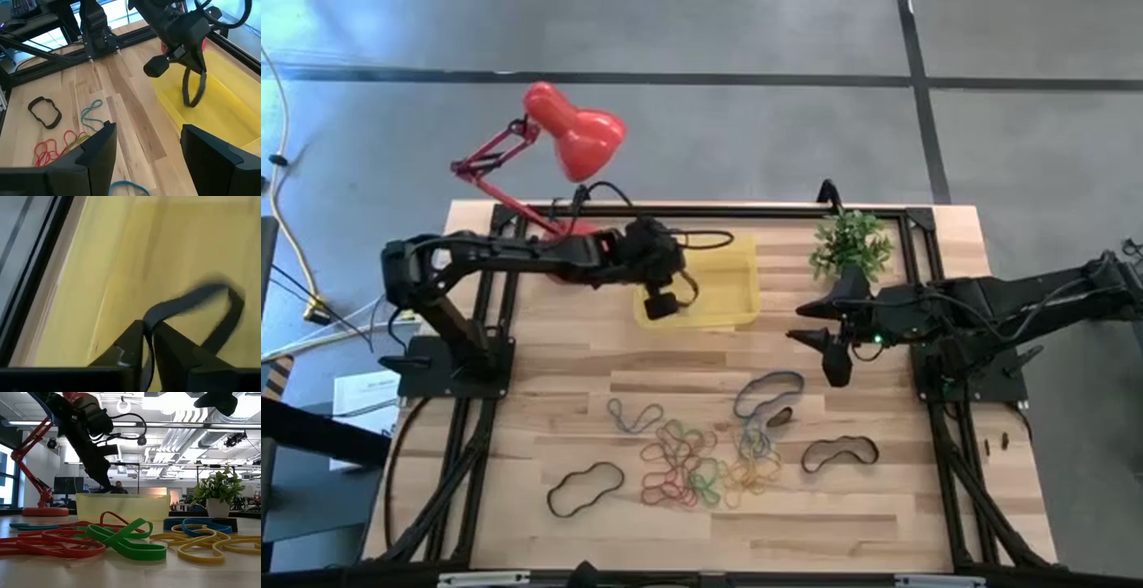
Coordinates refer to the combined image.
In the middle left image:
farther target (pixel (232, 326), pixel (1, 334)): Pixel (1, 334).
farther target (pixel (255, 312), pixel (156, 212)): Pixel (156, 212).
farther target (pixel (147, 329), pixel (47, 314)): Pixel (47, 314).
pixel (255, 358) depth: 16 cm.
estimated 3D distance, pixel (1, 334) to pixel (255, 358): 27 cm.
